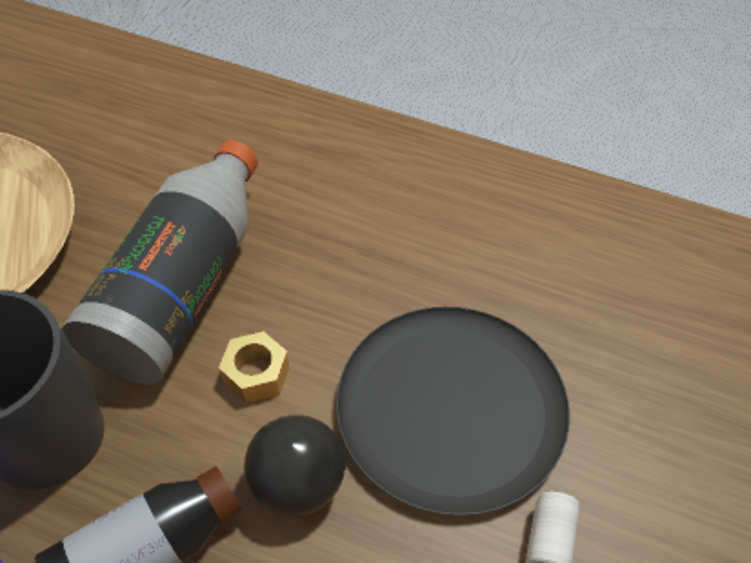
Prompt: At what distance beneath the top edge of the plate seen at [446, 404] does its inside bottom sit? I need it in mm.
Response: about 8 mm

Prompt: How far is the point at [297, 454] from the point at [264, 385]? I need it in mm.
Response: about 82 mm

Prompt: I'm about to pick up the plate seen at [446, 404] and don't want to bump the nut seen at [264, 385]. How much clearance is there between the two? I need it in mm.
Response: about 37 mm

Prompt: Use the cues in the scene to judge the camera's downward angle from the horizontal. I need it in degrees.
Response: about 53°

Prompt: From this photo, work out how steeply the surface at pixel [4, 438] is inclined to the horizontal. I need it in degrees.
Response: about 87°

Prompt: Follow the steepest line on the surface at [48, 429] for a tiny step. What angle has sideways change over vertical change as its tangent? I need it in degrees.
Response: about 4°

